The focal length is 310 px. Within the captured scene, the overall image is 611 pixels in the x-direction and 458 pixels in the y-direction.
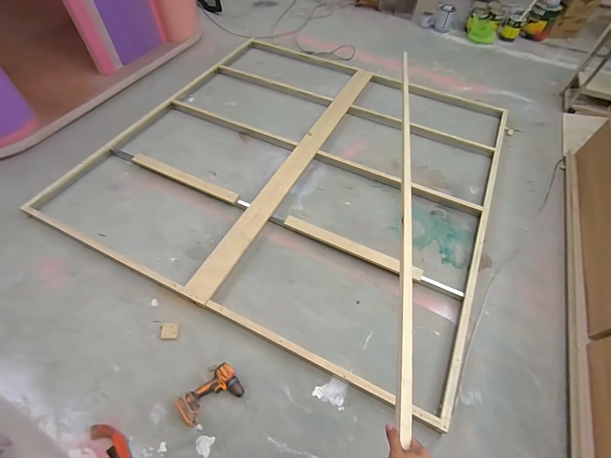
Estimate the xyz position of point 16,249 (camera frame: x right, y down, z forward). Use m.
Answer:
(-1.412, 0.100, 1.499)

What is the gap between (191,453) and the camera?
1131 millimetres

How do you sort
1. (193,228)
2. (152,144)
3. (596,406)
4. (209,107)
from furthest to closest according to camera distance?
1. (209,107)
2. (152,144)
3. (193,228)
4. (596,406)

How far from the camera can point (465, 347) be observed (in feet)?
4.399

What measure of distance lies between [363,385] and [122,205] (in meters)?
1.576

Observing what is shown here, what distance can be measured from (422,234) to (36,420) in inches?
72.46

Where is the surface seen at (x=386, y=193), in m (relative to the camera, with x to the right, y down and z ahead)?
(0.472, -0.203, 1.781)

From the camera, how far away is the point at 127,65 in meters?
2.199

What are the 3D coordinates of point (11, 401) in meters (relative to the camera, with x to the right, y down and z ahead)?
(-1.119, 0.656, 1.169)

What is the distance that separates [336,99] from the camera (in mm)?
2160

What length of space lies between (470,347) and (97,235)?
6.229ft

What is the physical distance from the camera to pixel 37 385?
3.969 ft

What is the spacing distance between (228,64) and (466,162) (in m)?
1.853

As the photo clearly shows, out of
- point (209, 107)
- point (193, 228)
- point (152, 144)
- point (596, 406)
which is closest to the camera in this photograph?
point (596, 406)

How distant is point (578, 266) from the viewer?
152.8 centimetres

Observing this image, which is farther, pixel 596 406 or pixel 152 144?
pixel 152 144

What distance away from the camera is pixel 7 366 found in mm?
1236

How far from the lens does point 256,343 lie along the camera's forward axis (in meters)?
1.309

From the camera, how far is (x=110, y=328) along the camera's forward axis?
1364 millimetres

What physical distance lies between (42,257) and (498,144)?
8.874ft

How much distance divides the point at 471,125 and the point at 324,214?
4.064 ft

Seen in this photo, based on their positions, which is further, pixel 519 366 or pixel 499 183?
pixel 499 183

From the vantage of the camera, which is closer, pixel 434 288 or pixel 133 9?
pixel 434 288
